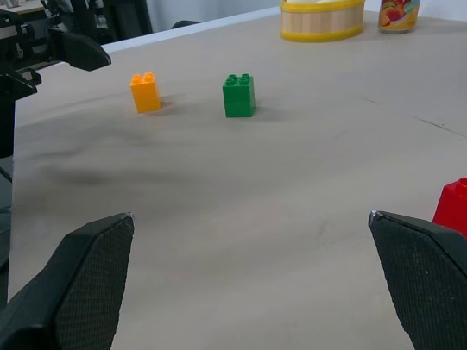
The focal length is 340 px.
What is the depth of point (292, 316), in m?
0.177
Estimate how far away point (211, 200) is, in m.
0.270
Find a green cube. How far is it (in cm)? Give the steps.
Pixel: (240, 94)
Endpoints: (237, 75), (240, 118)
Apparent span = sqrt((240 - 237)^2 + (118 - 75)^2) = 43 px
Actual span: about 4.9 cm
Distance = focal length * actual span / apparent span = 340 * 4.9 / 43 = 38.7 cm
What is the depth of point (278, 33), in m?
0.708
